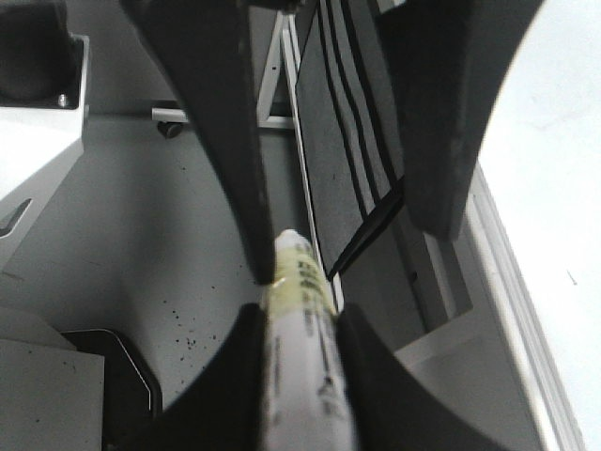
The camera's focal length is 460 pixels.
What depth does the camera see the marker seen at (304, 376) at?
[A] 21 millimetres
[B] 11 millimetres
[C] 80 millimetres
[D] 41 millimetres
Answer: C
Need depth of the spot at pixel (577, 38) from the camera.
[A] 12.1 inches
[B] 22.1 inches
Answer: A
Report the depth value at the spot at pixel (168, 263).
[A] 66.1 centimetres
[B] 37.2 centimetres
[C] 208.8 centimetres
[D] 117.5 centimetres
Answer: D
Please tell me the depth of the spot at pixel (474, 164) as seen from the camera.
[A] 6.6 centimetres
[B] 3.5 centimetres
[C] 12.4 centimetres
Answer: C
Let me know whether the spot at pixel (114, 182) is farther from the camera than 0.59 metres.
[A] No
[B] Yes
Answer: B
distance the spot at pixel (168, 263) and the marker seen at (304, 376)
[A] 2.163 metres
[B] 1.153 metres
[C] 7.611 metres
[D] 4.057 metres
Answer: B
